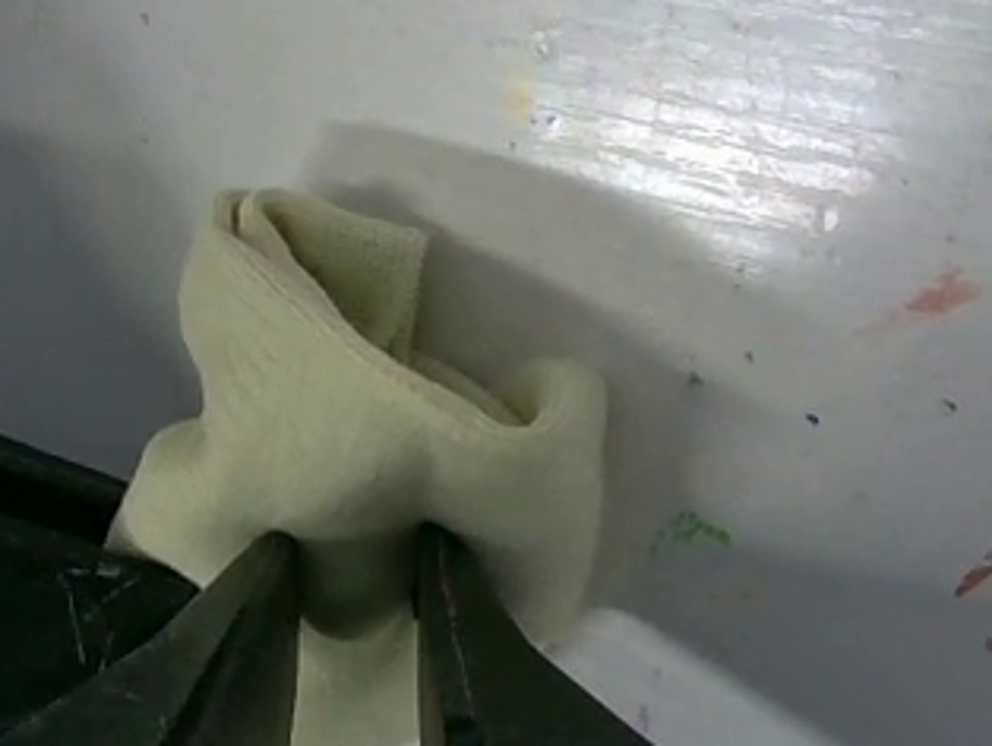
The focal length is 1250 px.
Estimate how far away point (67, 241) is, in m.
0.197
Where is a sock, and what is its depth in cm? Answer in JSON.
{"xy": [361, 450], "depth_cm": 13.4}
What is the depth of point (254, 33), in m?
0.154
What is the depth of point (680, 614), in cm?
14.5
